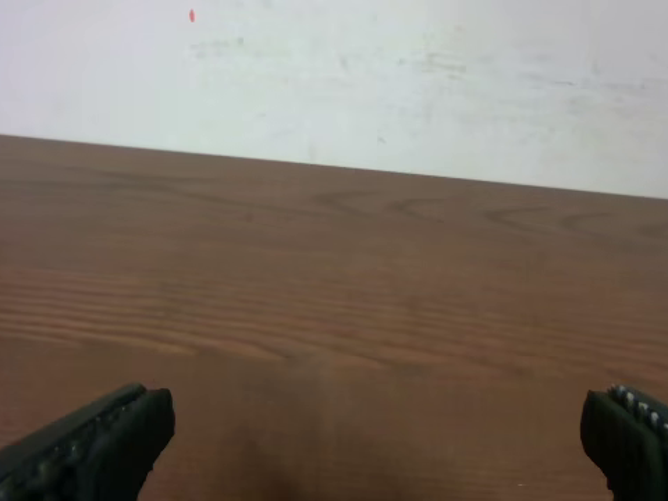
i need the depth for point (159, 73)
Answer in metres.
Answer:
Point (159, 73) sits about 0.555m away.
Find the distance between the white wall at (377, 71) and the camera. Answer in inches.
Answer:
Around 21.0in.
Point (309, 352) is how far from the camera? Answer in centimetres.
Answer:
33.0cm.
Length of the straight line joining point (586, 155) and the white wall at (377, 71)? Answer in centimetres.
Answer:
roughly 29.5cm
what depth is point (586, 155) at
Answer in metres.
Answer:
Maybe 0.565m.
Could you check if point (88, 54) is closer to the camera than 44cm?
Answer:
no
